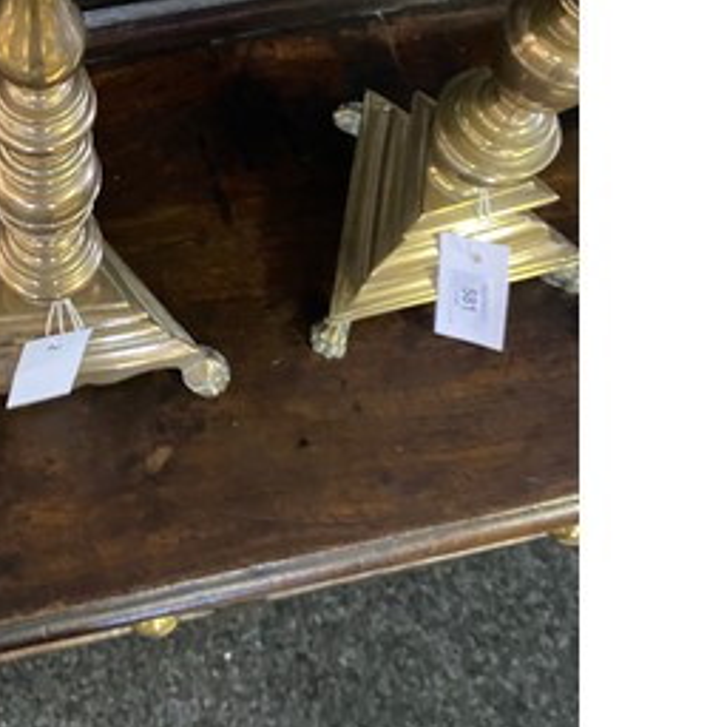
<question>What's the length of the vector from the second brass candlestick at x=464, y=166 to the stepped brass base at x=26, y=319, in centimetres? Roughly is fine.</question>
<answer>23 centimetres or so.</answer>
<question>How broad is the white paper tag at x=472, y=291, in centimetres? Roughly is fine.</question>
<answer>I'd say 3 centimetres.</answer>
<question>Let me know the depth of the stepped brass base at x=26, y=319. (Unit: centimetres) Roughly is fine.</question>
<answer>103 centimetres from the camera.</answer>
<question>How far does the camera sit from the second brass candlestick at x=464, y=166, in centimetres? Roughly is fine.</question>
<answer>105 centimetres, roughly.</answer>
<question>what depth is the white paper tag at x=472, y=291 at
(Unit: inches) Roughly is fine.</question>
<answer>Around 42 inches.</answer>
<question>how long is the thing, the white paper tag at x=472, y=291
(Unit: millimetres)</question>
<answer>52 millimetres or so.</answer>
